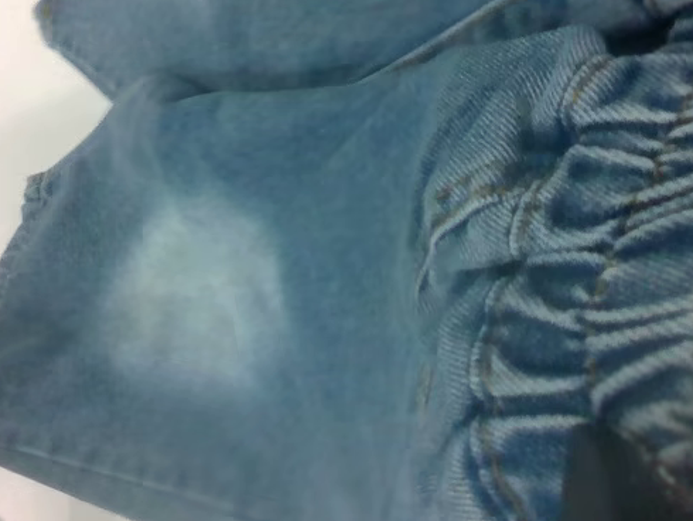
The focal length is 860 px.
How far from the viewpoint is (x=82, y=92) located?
510 millimetres

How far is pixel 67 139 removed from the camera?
53.6 centimetres

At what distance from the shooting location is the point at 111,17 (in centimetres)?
46.7

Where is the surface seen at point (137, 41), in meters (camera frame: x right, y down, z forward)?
(-0.108, -0.113, 0.441)

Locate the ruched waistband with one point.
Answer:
[635,316]

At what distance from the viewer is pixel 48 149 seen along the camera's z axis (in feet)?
1.849

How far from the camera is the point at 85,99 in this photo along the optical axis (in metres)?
0.509

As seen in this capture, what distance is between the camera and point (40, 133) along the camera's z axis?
57.4 cm

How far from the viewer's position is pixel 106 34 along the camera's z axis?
1.558 feet

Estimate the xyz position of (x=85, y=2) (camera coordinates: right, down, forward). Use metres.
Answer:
(-0.151, -0.150, 0.495)

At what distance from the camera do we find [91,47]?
49.4 cm
